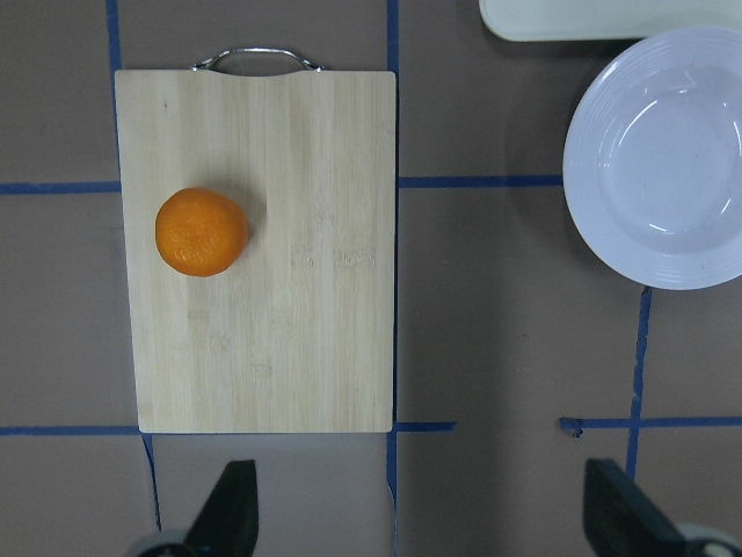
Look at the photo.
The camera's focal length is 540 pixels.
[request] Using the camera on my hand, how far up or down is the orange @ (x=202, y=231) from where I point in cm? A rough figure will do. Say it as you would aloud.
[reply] up seven centimetres
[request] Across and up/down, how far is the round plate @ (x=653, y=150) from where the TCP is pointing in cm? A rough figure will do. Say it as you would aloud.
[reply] right twenty-four centimetres / up fourteen centimetres
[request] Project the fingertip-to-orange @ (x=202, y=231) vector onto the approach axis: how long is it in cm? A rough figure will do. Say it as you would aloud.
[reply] twenty-six centimetres
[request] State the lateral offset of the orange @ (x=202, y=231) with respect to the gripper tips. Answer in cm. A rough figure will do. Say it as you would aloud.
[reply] left fifteen centimetres
